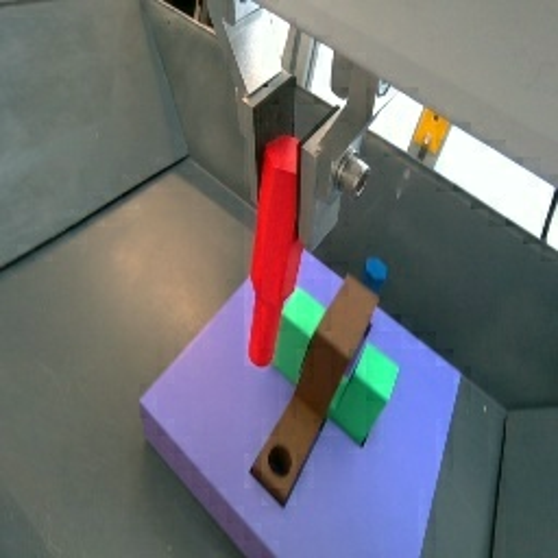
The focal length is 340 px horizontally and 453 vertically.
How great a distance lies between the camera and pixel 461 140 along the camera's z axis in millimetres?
469

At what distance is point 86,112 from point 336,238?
36.9 centimetres

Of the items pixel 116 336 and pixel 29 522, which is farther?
pixel 116 336

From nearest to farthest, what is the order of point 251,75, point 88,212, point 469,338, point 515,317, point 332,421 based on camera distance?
point 251,75 < point 332,421 < point 515,317 < point 469,338 < point 88,212

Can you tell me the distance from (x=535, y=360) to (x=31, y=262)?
0.592m

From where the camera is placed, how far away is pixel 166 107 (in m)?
0.549

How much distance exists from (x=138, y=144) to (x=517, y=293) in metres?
0.521

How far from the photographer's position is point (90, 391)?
331 millimetres

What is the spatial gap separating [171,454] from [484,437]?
34.9 cm

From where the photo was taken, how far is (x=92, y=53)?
1.559 ft

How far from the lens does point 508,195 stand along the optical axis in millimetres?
452

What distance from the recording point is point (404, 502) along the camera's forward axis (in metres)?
0.277

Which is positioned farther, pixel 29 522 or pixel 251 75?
pixel 29 522

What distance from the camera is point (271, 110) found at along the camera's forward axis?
5.13 inches

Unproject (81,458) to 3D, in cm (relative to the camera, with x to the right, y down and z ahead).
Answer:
(-16.9, 12.0, 29.8)

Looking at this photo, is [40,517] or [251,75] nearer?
[251,75]

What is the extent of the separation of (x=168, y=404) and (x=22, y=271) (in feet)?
0.799

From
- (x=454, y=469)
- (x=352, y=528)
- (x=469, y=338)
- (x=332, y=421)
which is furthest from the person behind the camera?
(x=469, y=338)

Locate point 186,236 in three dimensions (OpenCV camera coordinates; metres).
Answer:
(-0.120, -0.044, 0.471)

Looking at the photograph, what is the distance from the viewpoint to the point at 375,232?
45.0 cm

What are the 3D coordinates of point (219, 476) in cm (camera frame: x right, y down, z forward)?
(-4.1, 11.4, 26.1)

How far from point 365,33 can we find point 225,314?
0.290 metres

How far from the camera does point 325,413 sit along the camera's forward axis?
11.33 inches
